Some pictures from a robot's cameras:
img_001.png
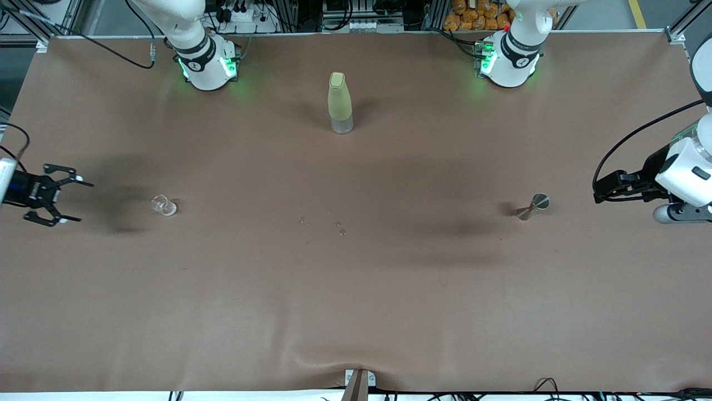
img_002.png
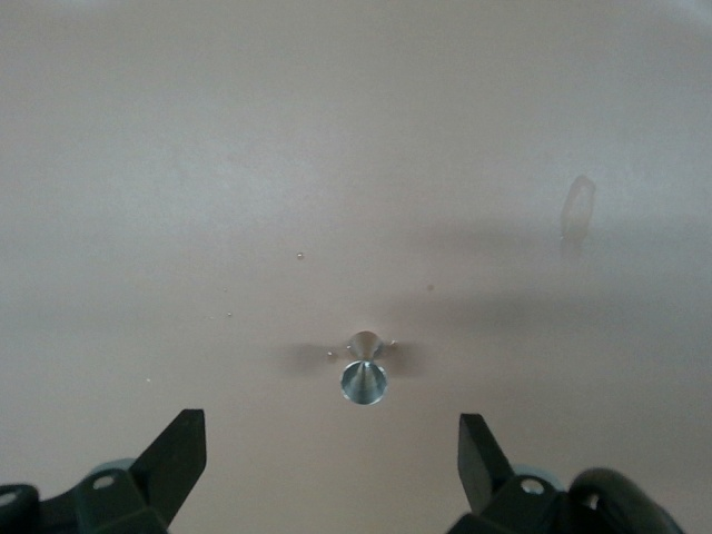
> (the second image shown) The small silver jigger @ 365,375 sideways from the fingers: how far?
0.6 inches right.
